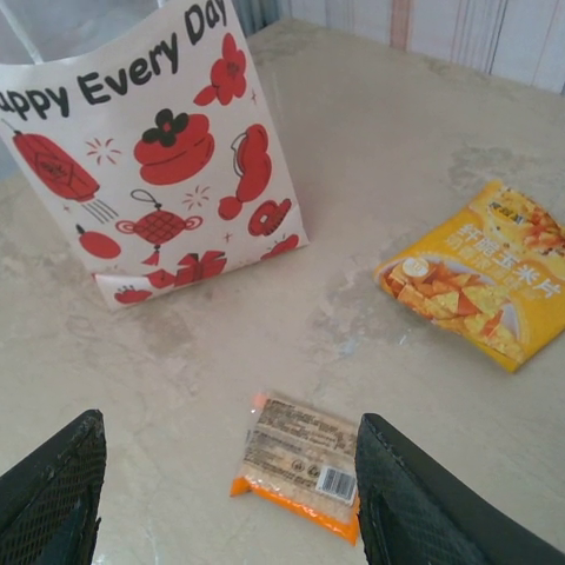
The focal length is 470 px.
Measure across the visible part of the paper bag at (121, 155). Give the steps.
Actual size: about 17.7 cm
Endpoints: (33, 186), (266, 106)
Size in pixels = sqrt((266 - 33)^2 + (186 - 106)^2) = 246 px
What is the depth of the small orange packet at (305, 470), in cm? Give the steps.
Actual size: about 6.9 cm
Endpoints: (290, 510), (326, 415)
Size in pixels = sqrt((326 - 290)^2 + (510 - 415)^2) = 102 px
Distance from the camera = focal length * actual size / size in pixels = 470 * 6.9 / 102 = 31.8 cm
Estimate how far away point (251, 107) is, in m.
0.32
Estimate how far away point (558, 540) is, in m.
0.27
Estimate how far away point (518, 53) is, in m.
0.53
